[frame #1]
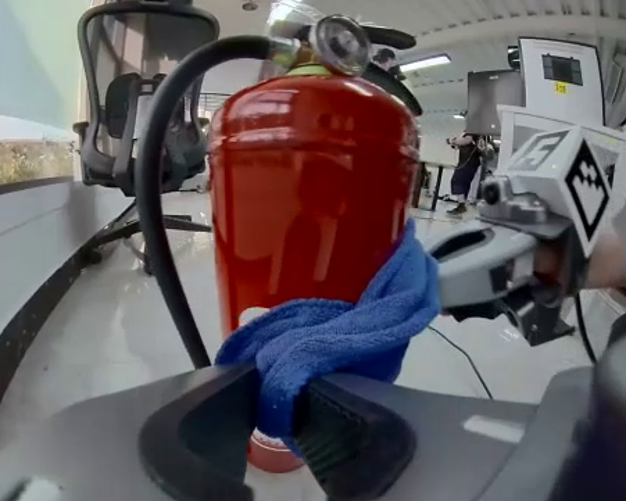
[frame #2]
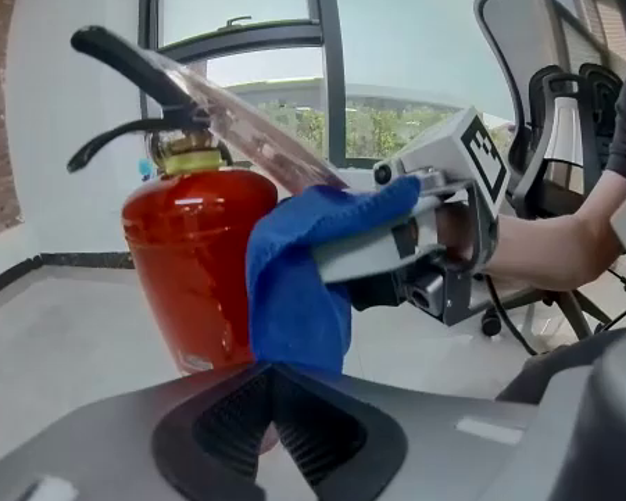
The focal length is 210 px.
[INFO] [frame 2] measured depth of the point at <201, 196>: 10.9cm
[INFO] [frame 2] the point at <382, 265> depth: 12.9cm
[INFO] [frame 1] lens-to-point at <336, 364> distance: 8.8cm
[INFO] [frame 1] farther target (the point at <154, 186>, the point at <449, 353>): the point at <449, 353>
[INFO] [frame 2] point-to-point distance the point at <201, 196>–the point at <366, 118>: 105.5cm
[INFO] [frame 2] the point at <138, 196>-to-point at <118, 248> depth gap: 62.8cm
